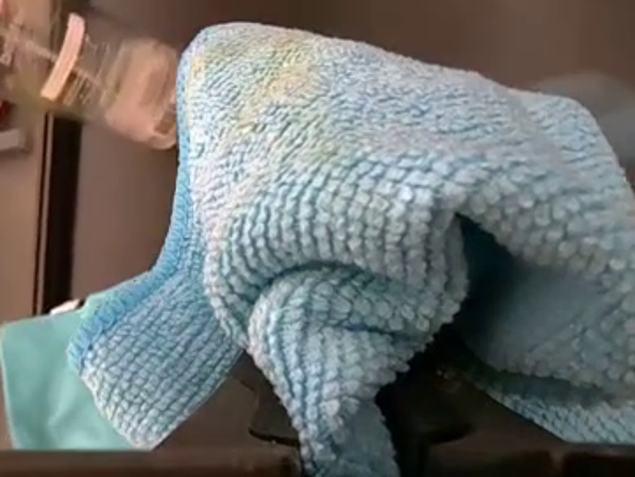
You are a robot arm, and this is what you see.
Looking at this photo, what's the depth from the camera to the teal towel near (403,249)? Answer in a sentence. It's about 0.071 meters away.
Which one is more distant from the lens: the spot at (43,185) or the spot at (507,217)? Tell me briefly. The spot at (43,185).
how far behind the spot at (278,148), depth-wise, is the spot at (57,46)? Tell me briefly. 0.242 meters, approximately.
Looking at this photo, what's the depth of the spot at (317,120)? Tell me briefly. Looks like 0.082 meters.
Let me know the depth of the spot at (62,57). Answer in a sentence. The depth is 0.328 meters.
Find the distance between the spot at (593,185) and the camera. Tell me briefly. 0.079 meters or so.
